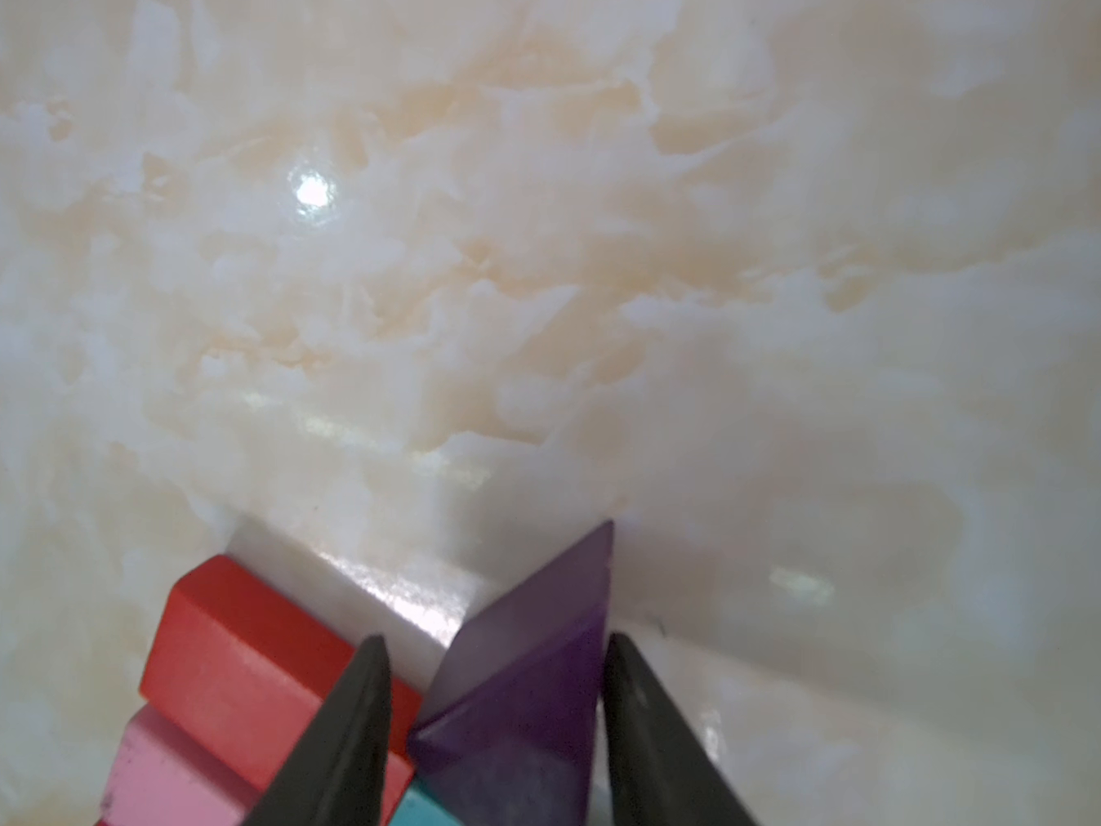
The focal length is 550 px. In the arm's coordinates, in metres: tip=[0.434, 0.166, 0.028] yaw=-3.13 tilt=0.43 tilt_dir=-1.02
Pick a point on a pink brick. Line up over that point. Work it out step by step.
Pink brick: at (177, 801)
Going straight down, the gripper lands at: (497, 674)
Error right in the picture ~ -0.074 m
Error up in the picture ~ -0.043 m
Picture right, in the arm's axes = (cos(yaw), sin(yaw)) = (cos(-3.13), sin(-3.13)) = (-1.000, -0.012)
Picture up, in the arm's axes = (-sin(yaw), cos(yaw)) = (0.012, -1.000)
Move = error right * picture right + error up * picture up = -0.074 * (-1.000, -0.012) + (-0.043) * (0.012, -1.000) = (0.073, 0.044) m
Goal = tip + move = (0.434, 0.166) + (0.073, 0.044) = (0.507, 0.210) m
Distance to move = sqrt(0.073**2 + 0.044**2) = 0.085 m
Lined up before the move (within 0.02 m)? 0.085 >= 0.02, so no
